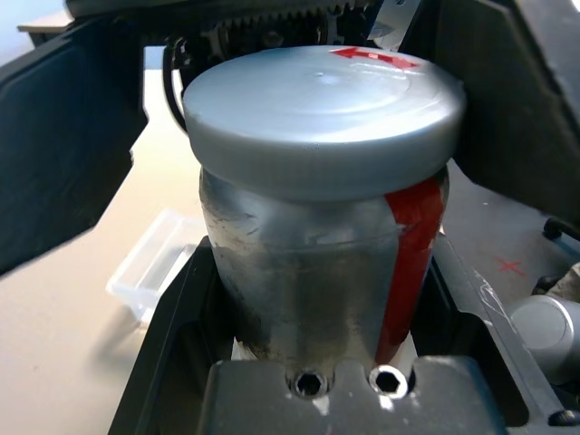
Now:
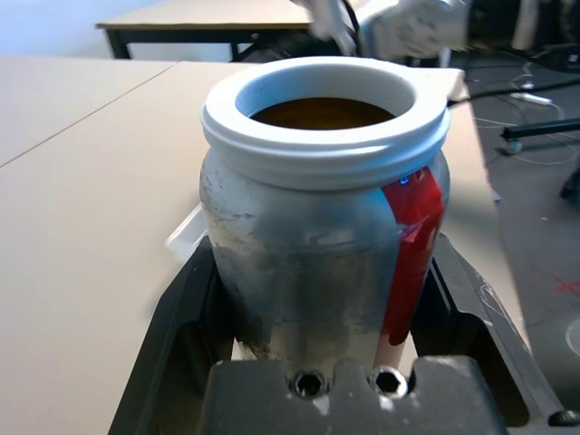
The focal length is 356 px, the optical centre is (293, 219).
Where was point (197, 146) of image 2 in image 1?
[137, 166]
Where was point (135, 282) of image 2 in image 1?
[76, 326]
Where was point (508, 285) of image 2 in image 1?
hidden
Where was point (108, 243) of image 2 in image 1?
[43, 285]
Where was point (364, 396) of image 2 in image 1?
on the gripper
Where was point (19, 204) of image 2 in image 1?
out of view
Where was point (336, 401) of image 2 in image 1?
on the gripper
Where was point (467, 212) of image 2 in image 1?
hidden
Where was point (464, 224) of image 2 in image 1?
hidden
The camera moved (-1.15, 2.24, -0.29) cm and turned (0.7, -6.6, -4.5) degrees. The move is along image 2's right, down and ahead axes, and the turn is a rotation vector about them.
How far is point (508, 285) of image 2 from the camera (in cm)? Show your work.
Match in image 1: hidden, so can't triangulate
Depth ≈ 26.8 cm
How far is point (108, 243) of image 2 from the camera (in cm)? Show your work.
Match in image 1: (43, 285)
Lens distortion: small
With the camera's turn undone = (43, 285) rotated by (-0.7, 6.6, 4.5) degrees = (95, 268)
Parallax in y = 268 − 243 = 25 px
Pixels from centre = 268 − 219 = 49 px
Depth = (focal length × move down − pixels from centre × move ahead) / parallax = (356 × 2.24 − 49 × (-0.29)) / 25 = (797.44 − (-14.21)) / 25 = 811.65 / 25 = 32.5 cm
